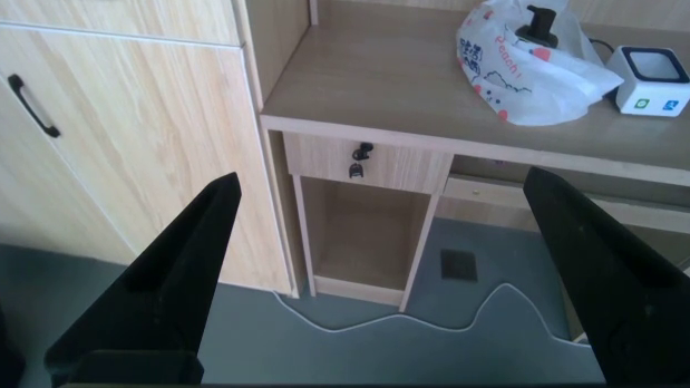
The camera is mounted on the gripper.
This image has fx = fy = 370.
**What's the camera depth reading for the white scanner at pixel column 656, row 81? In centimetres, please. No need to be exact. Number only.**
53

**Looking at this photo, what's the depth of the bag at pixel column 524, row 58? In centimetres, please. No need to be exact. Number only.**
51

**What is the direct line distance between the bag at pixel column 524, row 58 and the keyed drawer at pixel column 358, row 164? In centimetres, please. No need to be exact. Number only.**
28

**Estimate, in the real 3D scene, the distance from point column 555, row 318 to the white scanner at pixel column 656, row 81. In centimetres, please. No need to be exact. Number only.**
67

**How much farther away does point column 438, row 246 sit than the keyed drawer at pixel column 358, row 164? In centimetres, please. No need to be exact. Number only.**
52

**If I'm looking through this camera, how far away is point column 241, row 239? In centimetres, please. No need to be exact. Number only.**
79

